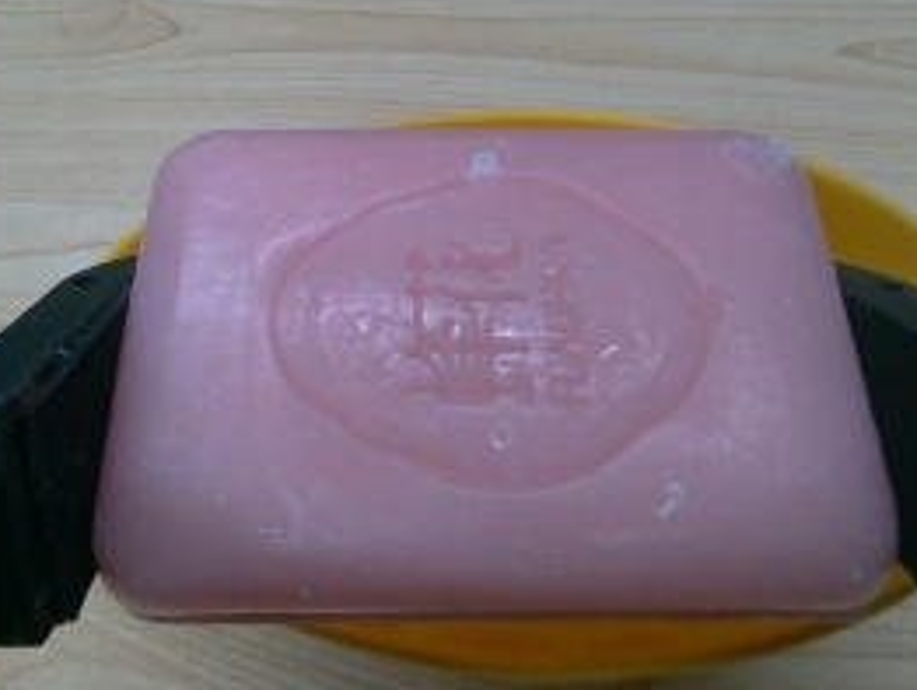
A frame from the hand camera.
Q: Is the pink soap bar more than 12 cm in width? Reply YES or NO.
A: NO
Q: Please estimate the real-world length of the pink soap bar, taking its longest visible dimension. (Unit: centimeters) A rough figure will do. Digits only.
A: 7
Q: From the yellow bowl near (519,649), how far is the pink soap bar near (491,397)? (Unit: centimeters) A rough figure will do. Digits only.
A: 4
